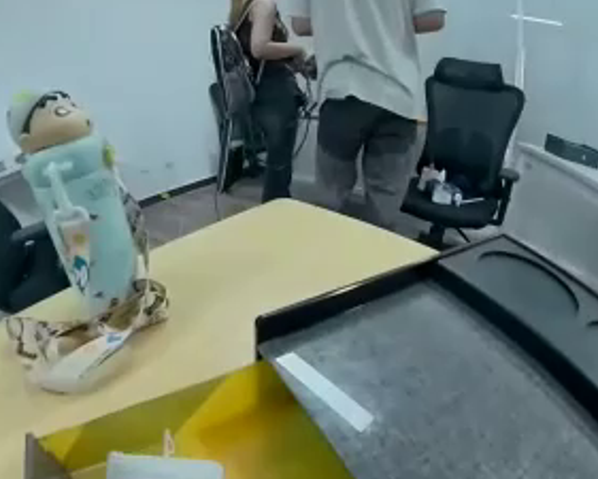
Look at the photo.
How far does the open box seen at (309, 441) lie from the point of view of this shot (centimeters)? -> around 18.7 centimeters
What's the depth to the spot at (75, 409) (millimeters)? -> around 177 millimeters
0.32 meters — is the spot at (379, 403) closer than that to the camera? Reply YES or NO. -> YES
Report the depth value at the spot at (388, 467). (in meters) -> around 0.121 meters
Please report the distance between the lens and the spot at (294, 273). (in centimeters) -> around 37.2 centimeters
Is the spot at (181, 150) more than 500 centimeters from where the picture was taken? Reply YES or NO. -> NO
